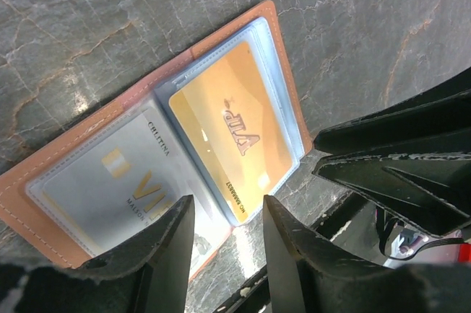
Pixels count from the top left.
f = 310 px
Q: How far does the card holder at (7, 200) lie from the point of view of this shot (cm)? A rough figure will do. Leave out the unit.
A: 11
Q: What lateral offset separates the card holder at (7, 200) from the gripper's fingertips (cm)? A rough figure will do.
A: left: 8
